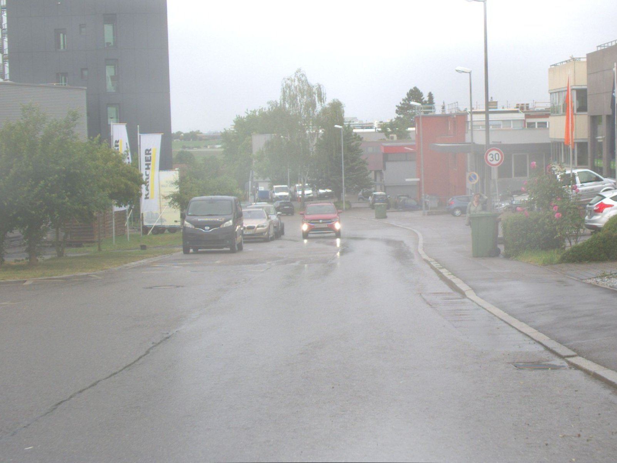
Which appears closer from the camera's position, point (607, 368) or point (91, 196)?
point (607, 368)

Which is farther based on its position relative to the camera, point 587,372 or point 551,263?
point 551,263

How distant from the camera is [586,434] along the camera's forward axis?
8.53m

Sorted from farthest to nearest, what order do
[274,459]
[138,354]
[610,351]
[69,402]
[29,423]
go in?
[138,354], [610,351], [69,402], [29,423], [274,459]

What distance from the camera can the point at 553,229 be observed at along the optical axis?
3015 cm

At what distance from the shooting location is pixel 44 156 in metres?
31.0

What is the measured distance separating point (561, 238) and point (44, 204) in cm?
1201

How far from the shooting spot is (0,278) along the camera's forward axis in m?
27.8

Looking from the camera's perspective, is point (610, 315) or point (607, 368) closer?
point (607, 368)

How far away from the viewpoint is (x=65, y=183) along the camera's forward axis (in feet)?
101

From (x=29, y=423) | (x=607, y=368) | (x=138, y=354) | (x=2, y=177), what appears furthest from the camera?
(x=2, y=177)

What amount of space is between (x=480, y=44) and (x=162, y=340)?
2814 centimetres

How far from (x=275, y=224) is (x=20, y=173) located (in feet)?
85.1

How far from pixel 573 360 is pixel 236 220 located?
97.6 ft

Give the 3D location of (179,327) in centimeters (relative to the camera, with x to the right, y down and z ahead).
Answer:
(-157, 116, 1611)

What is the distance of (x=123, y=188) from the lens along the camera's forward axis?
37.2 m

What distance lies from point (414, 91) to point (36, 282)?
1854 cm

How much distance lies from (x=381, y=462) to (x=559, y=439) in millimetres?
1318

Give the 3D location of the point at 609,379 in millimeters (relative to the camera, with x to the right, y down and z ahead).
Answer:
(2479, 1213, 10883)

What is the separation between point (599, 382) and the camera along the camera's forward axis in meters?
10.9

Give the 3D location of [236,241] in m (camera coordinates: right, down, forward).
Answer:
(-2.27, 0.32, 41.56)

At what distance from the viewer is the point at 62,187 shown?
30769 millimetres

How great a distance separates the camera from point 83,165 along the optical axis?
30.7 m
